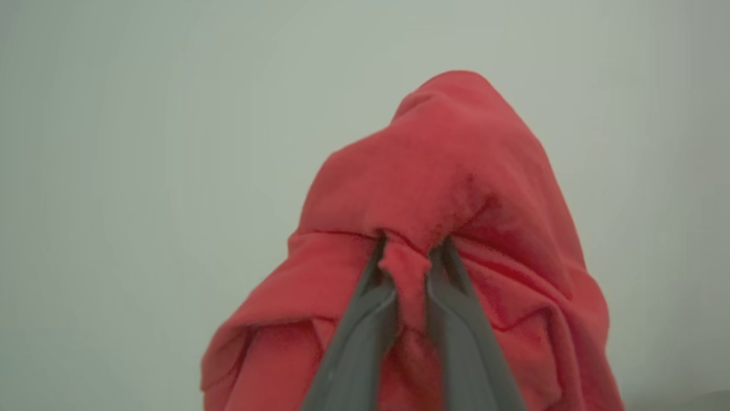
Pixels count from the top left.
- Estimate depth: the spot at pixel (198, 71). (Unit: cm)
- 41.4 cm, roughly.
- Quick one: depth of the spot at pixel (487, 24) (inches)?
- Depth: 18.6 in.
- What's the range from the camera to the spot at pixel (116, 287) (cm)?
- 42.3 cm, roughly.
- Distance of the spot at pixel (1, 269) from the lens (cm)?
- I'd estimate 40.1 cm.
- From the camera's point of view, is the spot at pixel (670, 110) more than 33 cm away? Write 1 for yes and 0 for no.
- 1
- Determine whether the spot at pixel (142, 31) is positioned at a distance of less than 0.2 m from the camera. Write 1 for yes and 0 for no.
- 0
